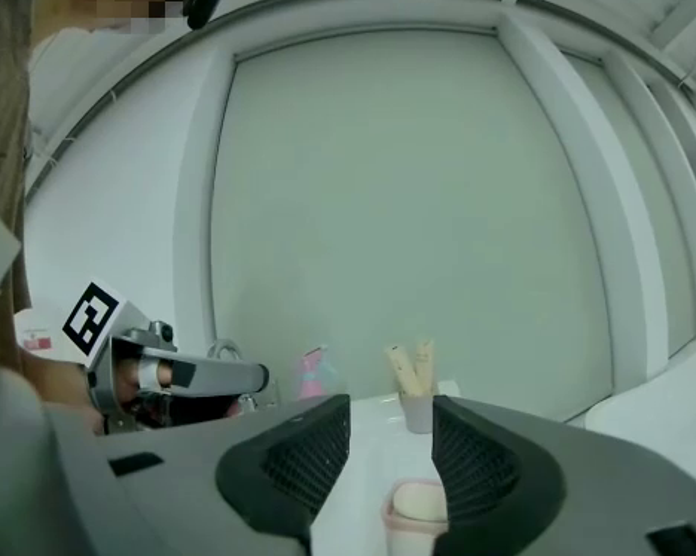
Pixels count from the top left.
Input: Could you estimate how far the point at (378, 177) is from the camera?
A) 127.8 centimeters B) 78.9 centimeters C) 48.8 centimeters
Output: B
Input: Guess how far the point at (327, 143) is from the lens.
A) 159.8 centimeters B) 301.5 centimeters C) 568.9 centimeters D) 84.7 centimeters
Output: D
Input: How far from the camera would you say the point at (457, 131) is?
A) 77.5 centimeters B) 162.5 centimeters
Output: A
Input: Estimate the distance between the camera and the point at (379, 198).
A) 137.5 centimeters B) 77.5 centimeters
Output: B
Input: Tell me how far into the scene the point at (371, 174) sits, measured from the camera.
A) 79.6 centimeters B) 38.8 centimeters C) 163.1 centimeters
Output: A
